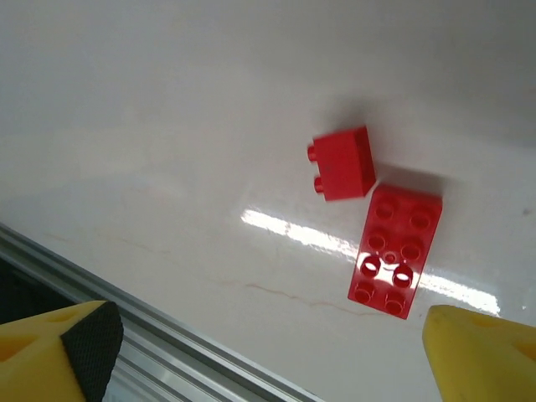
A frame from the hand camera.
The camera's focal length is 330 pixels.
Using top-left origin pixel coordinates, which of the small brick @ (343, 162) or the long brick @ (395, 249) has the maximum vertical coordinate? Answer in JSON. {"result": "the long brick"}
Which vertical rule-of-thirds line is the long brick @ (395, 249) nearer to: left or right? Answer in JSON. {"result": "right"}
